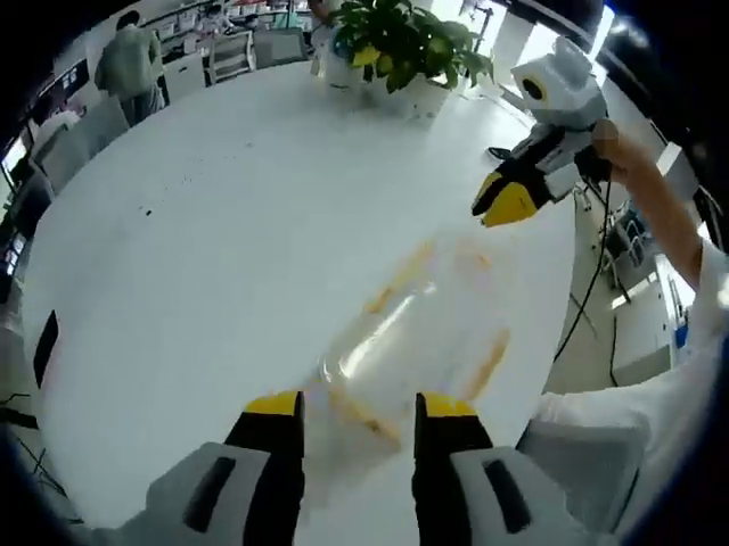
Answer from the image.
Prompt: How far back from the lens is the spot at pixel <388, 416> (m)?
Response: 0.205 m.

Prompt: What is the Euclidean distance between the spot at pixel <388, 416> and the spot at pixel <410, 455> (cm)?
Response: 4.9 cm.

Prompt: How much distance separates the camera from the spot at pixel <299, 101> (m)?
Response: 0.475 m.

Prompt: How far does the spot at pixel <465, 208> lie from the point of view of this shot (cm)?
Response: 35.8 cm.

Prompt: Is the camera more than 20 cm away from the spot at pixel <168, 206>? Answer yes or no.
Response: Yes.

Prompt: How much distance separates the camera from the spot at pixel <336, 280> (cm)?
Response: 26.4 cm.

